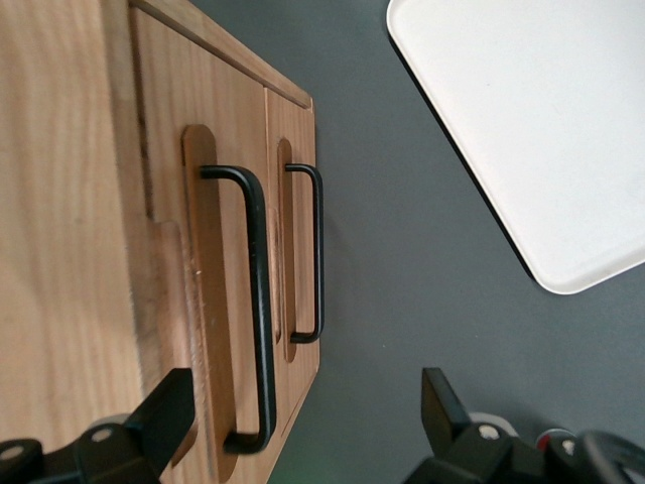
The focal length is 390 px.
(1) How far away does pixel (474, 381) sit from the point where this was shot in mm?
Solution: 483 mm
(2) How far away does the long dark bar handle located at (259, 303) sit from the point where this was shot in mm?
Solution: 208 mm
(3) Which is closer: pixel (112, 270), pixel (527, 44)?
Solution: pixel (112, 270)
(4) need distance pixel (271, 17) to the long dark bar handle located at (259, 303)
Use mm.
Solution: 382 mm
